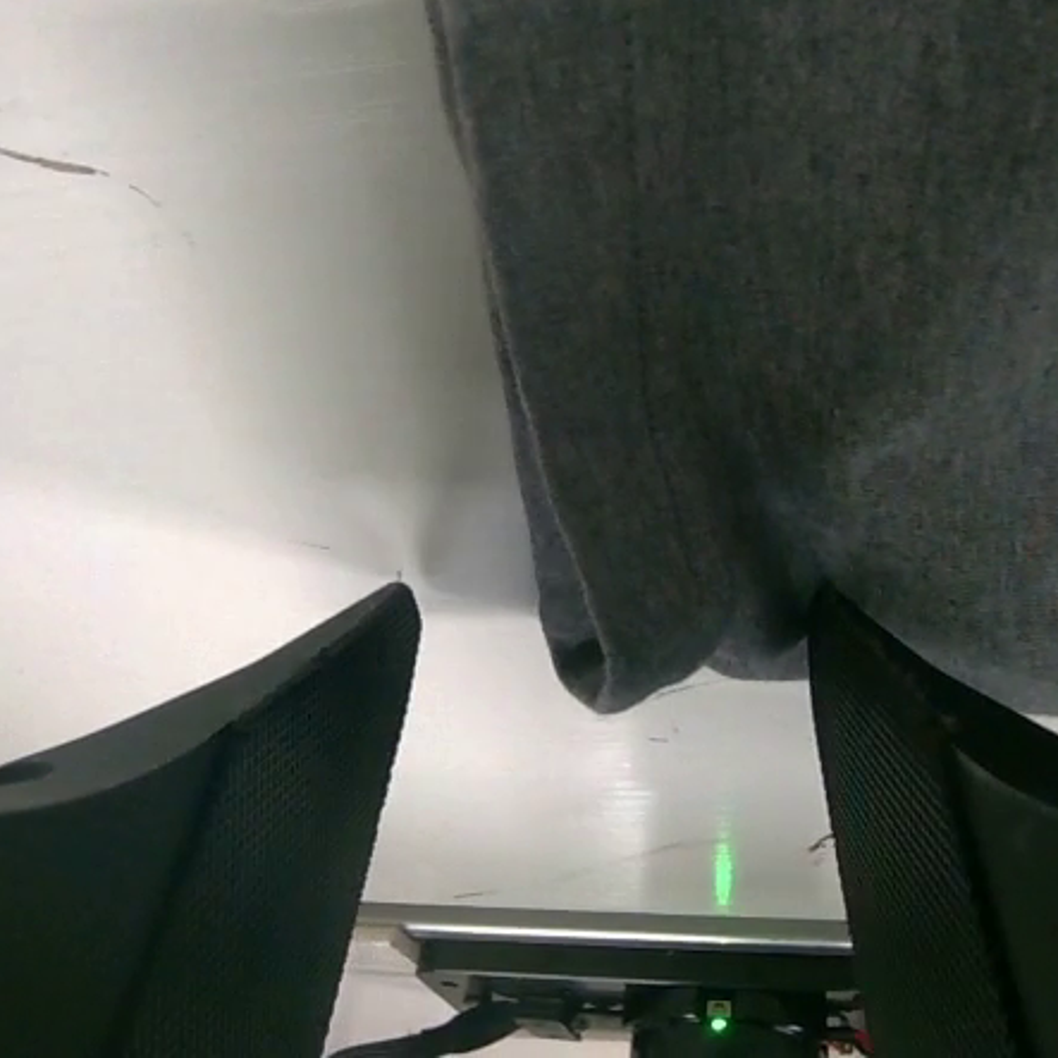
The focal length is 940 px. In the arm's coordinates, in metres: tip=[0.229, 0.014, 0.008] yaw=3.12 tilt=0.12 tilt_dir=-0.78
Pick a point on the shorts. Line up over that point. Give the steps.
Shorts: pixel (624, 655)
Going straight down, the gripper lands at: (606, 598)
Gap right in the image ≈ 0.004 m
Gap up in the image ≈ 0.004 m
Image right, in the arm's axes = (cos(yaw), sin(yaw)) = (cos(3.12), sin(3.12)) = (-1.000, 0.022)
Image up, in the arm's axes = (-sin(yaw), cos(yaw)) = (-0.022, -1.000)
Move = gap right · image right + gap up · image up = 0.004 · (-1.000, 0.022) + 0.004 · (-0.022, -1.000) = (-0.004, -0.004) m
New position = tip + move = (0.229, 0.014) + (-0.004, -0.004) = (0.225, 0.010) m
Length of the move = √((-0.004)² + (-0.004)²) = 0.006 m
Lined up before moving (within 0.02 m)? 0.006 < 0.02, so yes
